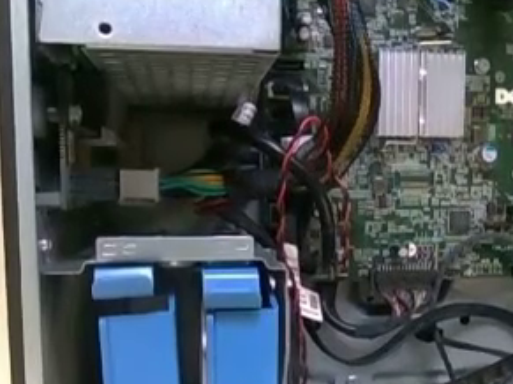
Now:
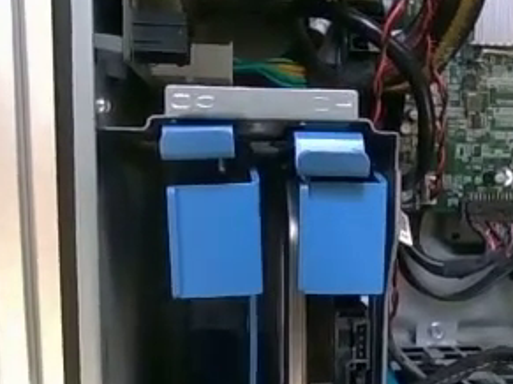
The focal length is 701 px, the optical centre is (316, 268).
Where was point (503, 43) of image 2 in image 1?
[404, 134]
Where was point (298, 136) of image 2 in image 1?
[206, 273]
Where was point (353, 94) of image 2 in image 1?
[249, 238]
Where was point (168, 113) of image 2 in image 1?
[99, 259]
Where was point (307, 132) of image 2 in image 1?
[213, 270]
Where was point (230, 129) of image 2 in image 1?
[150, 271]
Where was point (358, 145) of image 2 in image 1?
[254, 279]
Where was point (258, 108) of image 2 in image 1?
[172, 252]
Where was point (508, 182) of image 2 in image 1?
[412, 253]
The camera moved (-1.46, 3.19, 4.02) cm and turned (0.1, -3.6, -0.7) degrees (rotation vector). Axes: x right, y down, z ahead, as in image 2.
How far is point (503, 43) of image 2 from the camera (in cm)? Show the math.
Same point in image 1: (404, 134)
Lens distortion: small
With the camera's turn undone = (404, 134) rotated by (-0.1, 3.6, 0.7) degrees = (451, 135)
Parallax in y = 135 - 43 = 92 px
Pixels from centre = 135 - 268 = -133 px
Depth = (focal length * move down - pixels from centre * move ahead) / parallax = (701 * 3.19 - (-133) * 4.02) / 92 = (2236.19 - (-534.66)) / 92 = 2770.85 / 92 = 30.1 cm
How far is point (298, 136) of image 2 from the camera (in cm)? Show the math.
Same point in image 1: (206, 273)
Lens distortion: small
With the camera's turn undone = (206, 273) rotated by (-0.1, 3.6, 0.7) degrees = (251, 273)
Parallax in y = 273 - 136 = 137 px
Pixels from centre = 273 - 268 = 5 px
Depth = (focal length * move down - pixels from centre * move ahead) / parallax = (701 * 3.19 - 5 * 4.02) / 137 = (2236.19 - 20.1) / 137 = 2216.09 / 137 = 16.2 cm
